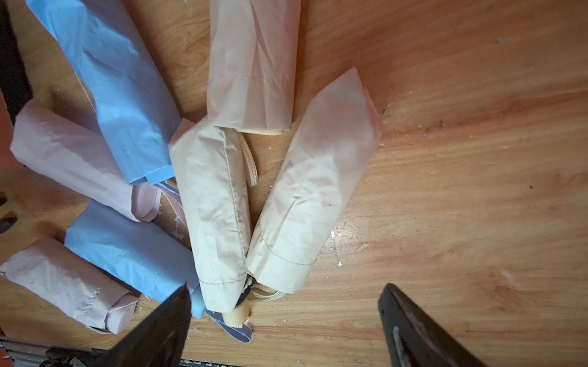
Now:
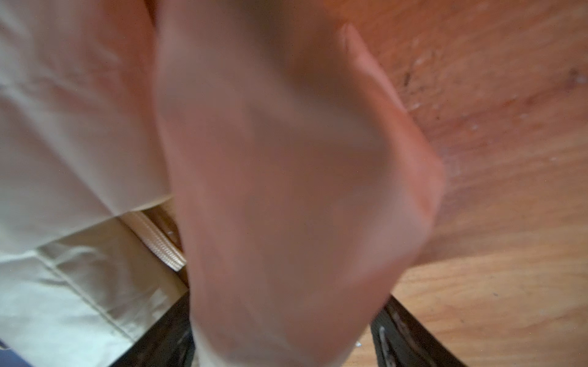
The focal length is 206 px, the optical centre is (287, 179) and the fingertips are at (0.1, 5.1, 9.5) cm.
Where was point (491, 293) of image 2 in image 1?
[415, 229]
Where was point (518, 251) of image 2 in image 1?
[427, 202]
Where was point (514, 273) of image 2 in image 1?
[426, 217]
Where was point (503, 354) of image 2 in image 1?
[423, 278]
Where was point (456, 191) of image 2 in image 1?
[399, 164]
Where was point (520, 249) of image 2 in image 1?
[428, 201]
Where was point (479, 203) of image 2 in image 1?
[409, 172]
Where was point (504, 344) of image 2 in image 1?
[423, 269]
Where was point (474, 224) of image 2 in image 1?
[408, 184]
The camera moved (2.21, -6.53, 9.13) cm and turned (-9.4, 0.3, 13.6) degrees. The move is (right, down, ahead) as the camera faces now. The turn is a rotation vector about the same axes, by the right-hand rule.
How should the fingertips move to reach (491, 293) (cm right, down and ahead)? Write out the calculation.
In image 1: (415, 229)
Lens distortion: small
Without the rotation = (415, 229) rotated by (9.4, -0.3, -13.6) degrees = (416, 164)
Parallax in y = 164 − 293 = -129 px
Pixels from centre = 164 − 179 = -15 px
Depth = (focal length × move down − pixels from centre × move ahead) / parallax = (206 × (-6.53) − (-15) × 9.13) / (-129) = (-1345.18 − (-136.95)) / (-129) = -1208.23 / (-129) = 9.4 cm
Right of the camera ≈ 9.3 cm
Down from the camera ≈ 4.9 cm
From the fingertips = (right, down, depth) − fingertips = (9.3, 4.9, 9.4) − (0.1, 5.1, 9.5) = (9.2, -0.2, -0.1) cm
Between the fingers? no
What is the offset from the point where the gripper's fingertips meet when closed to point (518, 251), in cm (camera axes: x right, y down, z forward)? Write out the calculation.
In image 1: (427, 202)
Lens distortion: small
Without the rotation = (427, 202) rotated by (9.4, -0.3, -13.6) degrees = (424, 135)
Parallax in y = 135 − 251 = -116 px
Pixels from centre = 135 − 179 = -44 px
Depth = (focal length × move down − pixels from centre × move ahead) / parallax = (206 × (-6.53) − (-44) × 9.13) / (-116) = (-1345.18 − (-401.72)) / (-116) = -943.46 / (-116) = 8.1 cm
Right of the camera ≈ 9.1 cm
Down from the camera ≈ 2.7 cm
From the fingertips = (right, down, depth) − fingertips = (9.1, 2.7, 8.1) − (0.1, 5.1, 9.5) = (9.0, -2.4, -1.4) cm
Between the fingers? no
